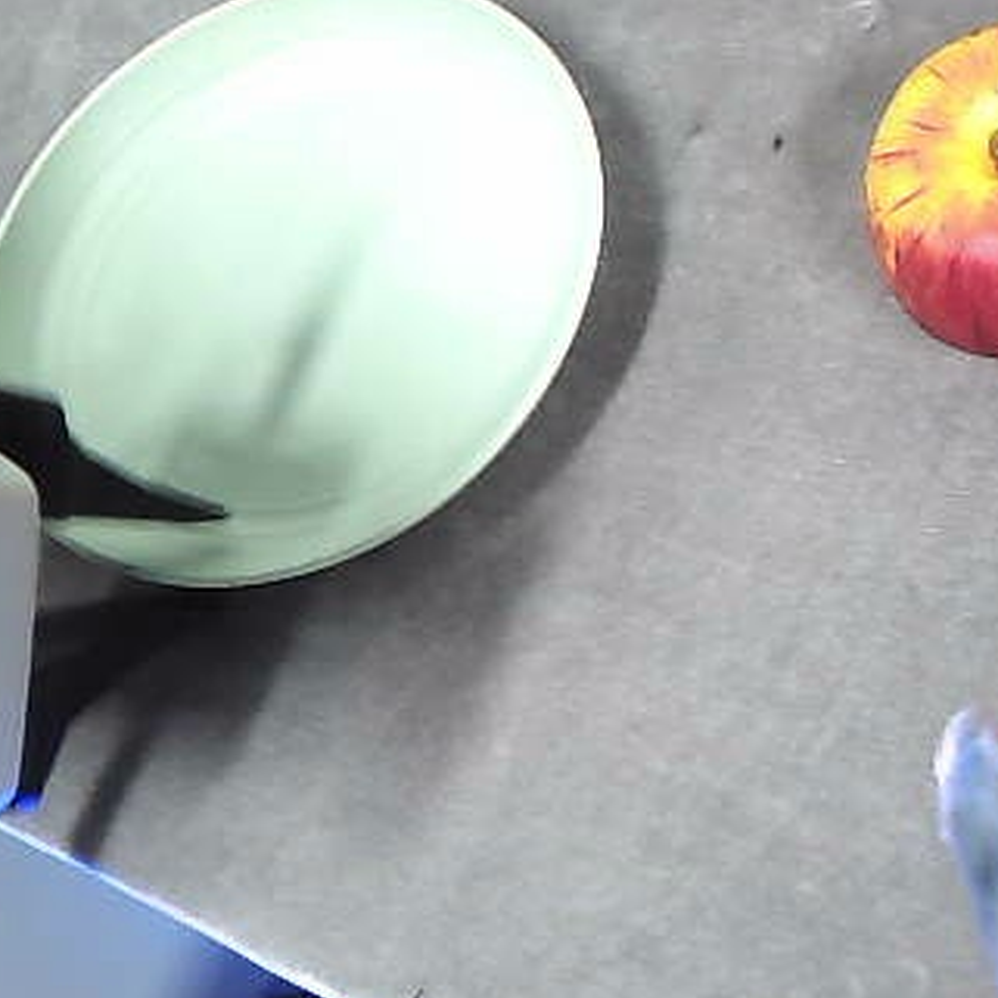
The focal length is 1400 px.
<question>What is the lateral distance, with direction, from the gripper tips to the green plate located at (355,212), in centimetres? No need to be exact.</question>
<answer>Something like 4 centimetres left.</answer>
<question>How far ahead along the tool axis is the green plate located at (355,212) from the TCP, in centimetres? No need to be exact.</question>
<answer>Close to 32 centimetres.</answer>
